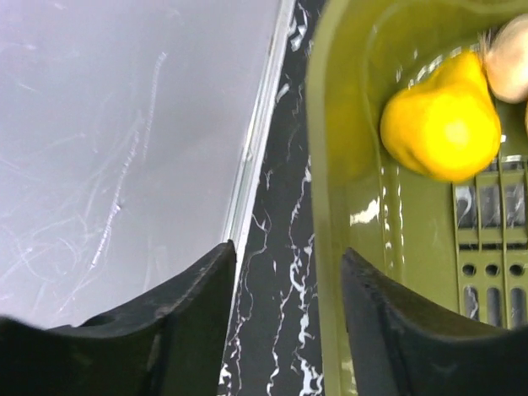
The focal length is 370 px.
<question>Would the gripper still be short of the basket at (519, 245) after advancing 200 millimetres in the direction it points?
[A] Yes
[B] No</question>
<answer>B</answer>
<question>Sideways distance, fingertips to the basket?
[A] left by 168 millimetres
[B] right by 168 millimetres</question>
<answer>B</answer>
